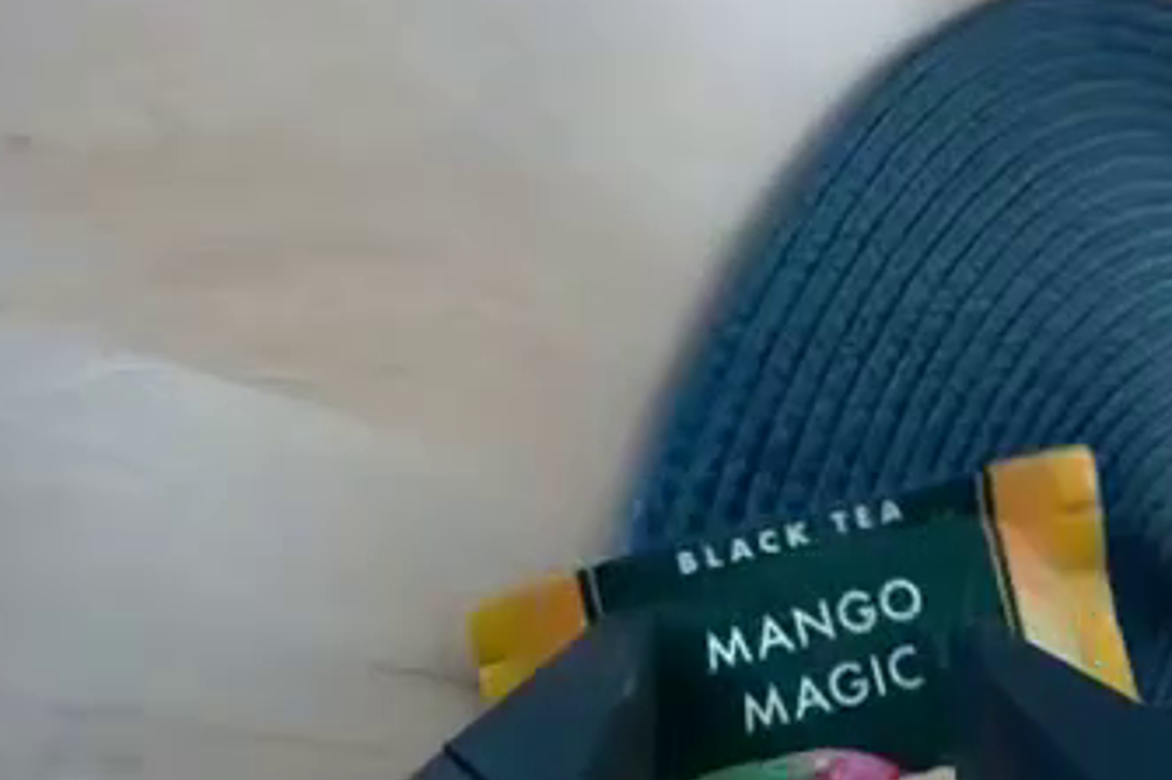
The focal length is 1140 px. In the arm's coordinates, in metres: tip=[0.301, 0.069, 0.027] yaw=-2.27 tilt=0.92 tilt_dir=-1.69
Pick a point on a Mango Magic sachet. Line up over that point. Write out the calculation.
Mango Magic sachet: pixel (862, 743)
Spot straight below the gripper: (794, 665)
Offset right in the image ~ 0.005 m
Offset up in the image ~ -0.008 m
Image right, in the arm's axes = (cos(yaw), sin(yaw)) = (cos(-2.27), sin(-2.27)) = (-0.644, -0.765)
Image up, in the arm's axes = (-sin(yaw), cos(yaw)) = (0.765, -0.644)
Move = offset right * image right + offset up * image up = 0.005 * (-0.644, -0.765) + (-0.008) * (0.765, -0.644) = (-0.009, 0.001) m
Target = tip + move = (0.301, 0.069) + (-0.009, 0.001) = (0.292, 0.070) m
Distance to move = sqrt((-0.009)**2 + 0.001**2) = 0.009 m
Lined up to begin with (within 0.02 m)? 0.009 < 0.02, so yes
